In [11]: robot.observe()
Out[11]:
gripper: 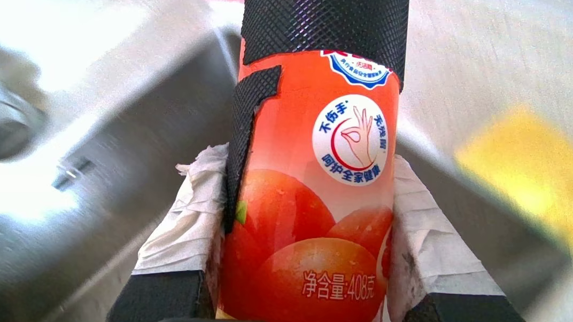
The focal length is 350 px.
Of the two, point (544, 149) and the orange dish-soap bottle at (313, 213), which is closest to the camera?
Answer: orange dish-soap bottle at (313, 213)
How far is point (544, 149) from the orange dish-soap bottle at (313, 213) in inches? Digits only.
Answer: 10.4
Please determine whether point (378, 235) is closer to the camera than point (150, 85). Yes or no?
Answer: yes
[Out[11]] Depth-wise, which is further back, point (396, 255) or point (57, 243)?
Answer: point (57, 243)
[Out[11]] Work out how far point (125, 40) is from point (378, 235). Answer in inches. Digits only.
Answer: 17.6
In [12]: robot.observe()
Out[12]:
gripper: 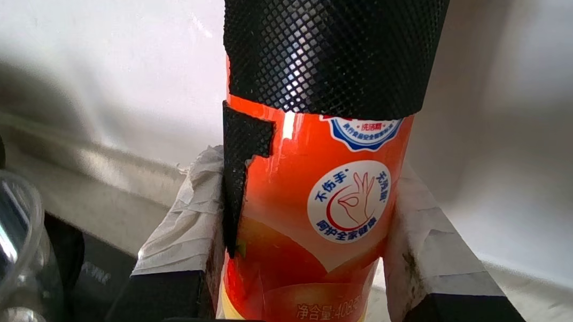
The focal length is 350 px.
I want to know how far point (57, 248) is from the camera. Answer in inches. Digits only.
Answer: 11.2
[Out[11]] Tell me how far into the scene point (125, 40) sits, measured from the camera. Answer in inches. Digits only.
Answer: 17.2
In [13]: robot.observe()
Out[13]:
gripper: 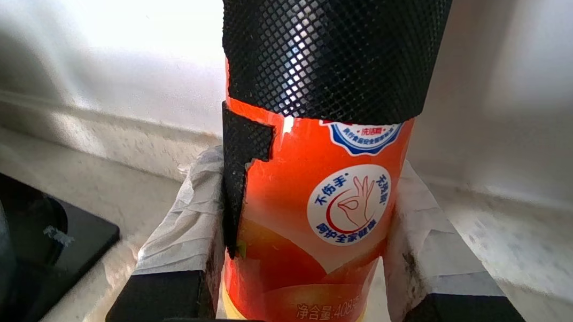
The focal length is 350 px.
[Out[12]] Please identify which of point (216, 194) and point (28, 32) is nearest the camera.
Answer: point (216, 194)
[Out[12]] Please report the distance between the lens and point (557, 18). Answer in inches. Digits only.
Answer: 5.0
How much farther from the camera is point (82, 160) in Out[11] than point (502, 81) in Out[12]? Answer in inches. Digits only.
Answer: 9.1
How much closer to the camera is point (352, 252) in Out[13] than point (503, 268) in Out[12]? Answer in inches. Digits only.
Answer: 3.8
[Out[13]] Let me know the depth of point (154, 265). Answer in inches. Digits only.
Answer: 3.3
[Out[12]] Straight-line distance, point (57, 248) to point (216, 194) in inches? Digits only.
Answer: 10.1
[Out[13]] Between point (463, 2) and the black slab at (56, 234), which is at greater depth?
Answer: black slab at (56, 234)
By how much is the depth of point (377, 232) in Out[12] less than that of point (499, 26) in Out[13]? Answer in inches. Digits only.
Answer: 1.2
